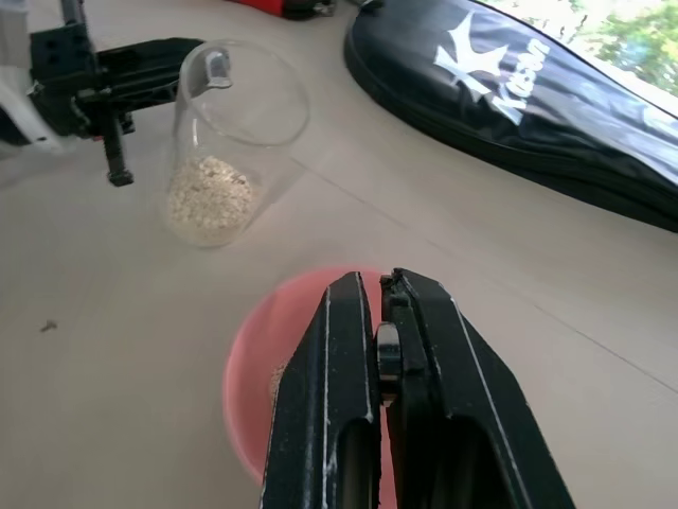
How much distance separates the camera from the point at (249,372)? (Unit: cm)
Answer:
approximately 19.5 centimeters
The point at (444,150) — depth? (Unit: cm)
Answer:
approximately 38.8 centimeters
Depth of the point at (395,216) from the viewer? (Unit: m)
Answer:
approximately 0.336 meters
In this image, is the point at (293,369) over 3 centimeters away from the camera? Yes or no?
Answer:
yes
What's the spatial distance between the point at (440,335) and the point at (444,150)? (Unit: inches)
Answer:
approximately 13.7 inches
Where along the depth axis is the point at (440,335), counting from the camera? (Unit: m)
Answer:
approximately 0.068 meters
